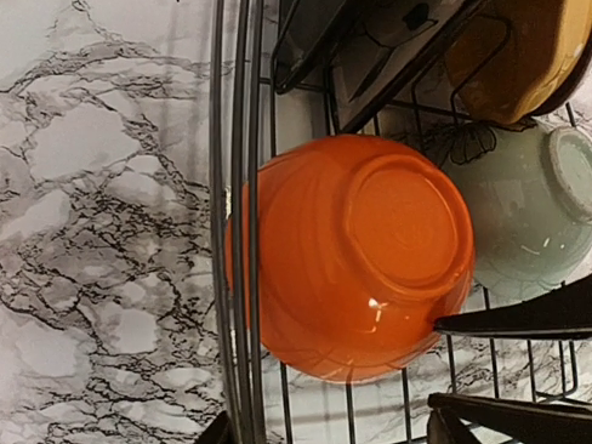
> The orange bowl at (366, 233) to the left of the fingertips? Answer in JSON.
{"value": false}
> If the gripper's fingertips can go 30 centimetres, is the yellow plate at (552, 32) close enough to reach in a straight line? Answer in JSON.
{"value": true}
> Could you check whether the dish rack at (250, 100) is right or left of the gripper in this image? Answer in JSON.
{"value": "left"}
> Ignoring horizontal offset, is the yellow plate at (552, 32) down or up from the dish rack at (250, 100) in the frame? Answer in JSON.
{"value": "up"}
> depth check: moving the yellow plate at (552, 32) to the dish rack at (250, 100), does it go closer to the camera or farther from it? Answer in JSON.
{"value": "farther"}
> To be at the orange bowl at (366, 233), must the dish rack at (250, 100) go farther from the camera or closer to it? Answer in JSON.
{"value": "closer"}
